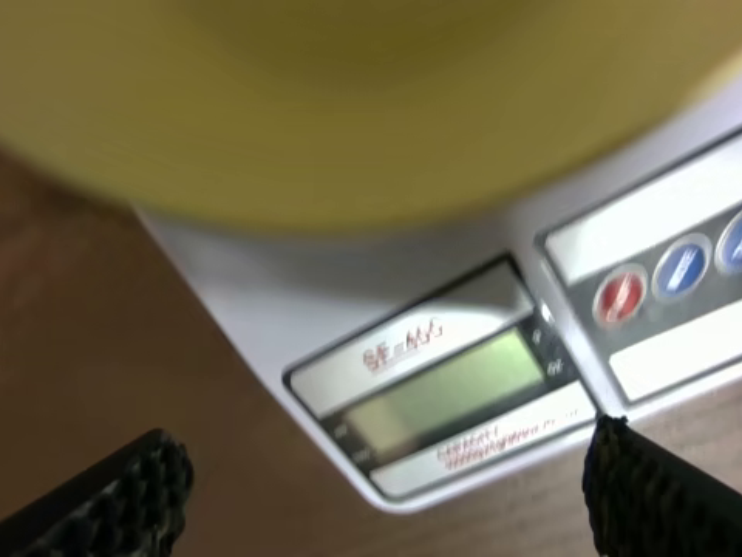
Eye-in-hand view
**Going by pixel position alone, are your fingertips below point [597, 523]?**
No.

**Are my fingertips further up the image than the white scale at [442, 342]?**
No.

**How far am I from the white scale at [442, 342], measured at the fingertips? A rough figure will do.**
Approximately 4 centimeters.

